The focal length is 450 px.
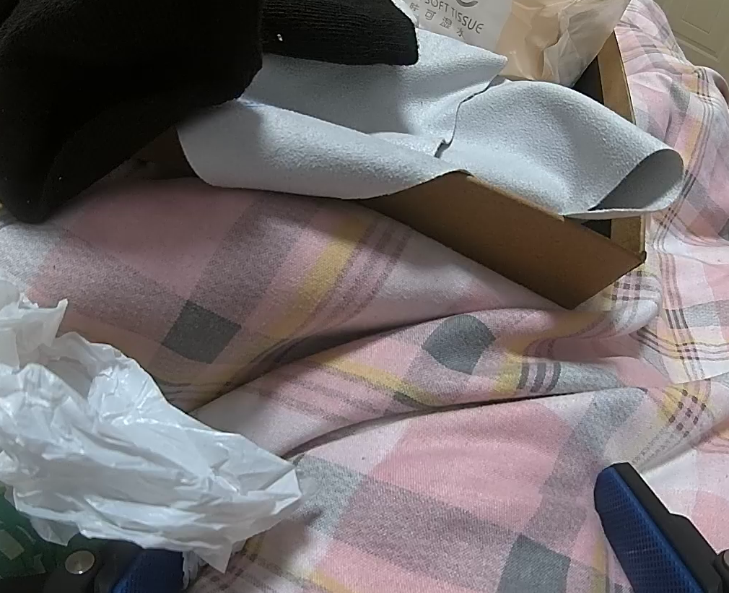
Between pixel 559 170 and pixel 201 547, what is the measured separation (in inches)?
4.19

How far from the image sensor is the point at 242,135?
8.3 centimetres

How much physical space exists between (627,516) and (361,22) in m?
0.129

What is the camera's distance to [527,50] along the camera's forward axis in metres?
0.136

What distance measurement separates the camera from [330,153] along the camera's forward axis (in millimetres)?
86

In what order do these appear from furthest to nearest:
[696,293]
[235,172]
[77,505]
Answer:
[696,293], [235,172], [77,505]

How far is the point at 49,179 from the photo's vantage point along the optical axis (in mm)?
71

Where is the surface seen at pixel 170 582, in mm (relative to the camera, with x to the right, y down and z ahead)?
(-39, 53, 66)

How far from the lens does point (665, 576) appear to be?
0.056 meters

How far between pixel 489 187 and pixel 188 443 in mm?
74

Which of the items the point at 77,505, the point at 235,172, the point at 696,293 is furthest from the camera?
the point at 696,293

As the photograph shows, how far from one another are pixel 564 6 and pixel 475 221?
103 millimetres

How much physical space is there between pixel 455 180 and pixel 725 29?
2.321 metres

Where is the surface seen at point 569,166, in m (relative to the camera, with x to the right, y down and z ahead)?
(0.047, -0.032, 0.094)

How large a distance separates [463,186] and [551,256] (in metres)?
0.028

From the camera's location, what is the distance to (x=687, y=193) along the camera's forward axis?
19.0 centimetres

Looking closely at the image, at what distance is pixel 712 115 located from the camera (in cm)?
19.0

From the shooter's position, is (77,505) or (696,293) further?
(696,293)

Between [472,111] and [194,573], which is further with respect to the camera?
[472,111]

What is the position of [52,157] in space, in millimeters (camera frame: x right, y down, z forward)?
(-63, -29, 70)

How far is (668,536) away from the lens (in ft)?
0.197

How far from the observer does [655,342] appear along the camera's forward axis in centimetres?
15.2

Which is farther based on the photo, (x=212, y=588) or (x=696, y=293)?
(x=696, y=293)
